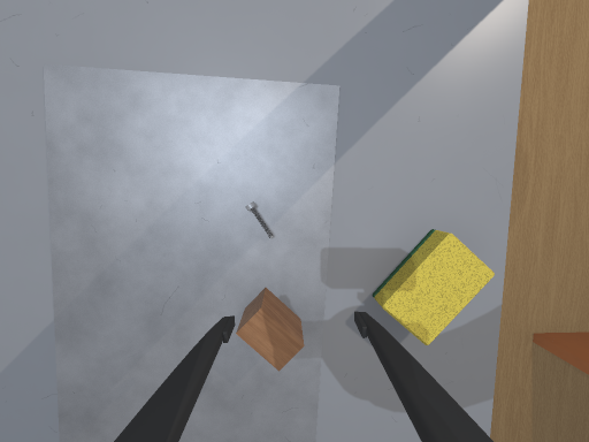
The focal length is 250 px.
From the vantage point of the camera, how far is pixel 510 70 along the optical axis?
0.773 ft

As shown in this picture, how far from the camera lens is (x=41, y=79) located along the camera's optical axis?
22.2 cm

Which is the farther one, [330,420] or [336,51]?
[330,420]

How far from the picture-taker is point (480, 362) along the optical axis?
0.265 meters

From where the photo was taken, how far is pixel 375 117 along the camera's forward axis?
23.6 centimetres

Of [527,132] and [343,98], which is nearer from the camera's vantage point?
[343,98]

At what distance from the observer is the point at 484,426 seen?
0.273m

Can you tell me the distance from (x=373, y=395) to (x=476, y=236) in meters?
0.198

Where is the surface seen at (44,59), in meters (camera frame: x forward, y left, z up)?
(0.220, 0.222, 0.143)

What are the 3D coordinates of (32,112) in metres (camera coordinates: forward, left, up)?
(0.224, 0.236, 0.098)

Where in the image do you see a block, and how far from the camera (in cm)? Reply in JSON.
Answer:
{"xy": [272, 329], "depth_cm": 20.3}

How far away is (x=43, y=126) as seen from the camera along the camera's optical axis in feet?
0.740

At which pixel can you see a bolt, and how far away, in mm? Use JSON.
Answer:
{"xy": [259, 218], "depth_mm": 232}

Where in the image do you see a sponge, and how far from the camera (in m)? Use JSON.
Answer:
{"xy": [433, 284], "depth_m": 0.222}

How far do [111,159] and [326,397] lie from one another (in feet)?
1.044

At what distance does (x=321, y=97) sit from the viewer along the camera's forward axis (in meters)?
0.230

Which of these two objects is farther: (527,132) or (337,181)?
(527,132)

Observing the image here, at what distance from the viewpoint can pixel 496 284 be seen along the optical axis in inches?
10.11

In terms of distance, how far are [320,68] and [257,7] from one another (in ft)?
0.251

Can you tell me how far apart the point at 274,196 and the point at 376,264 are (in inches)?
4.83
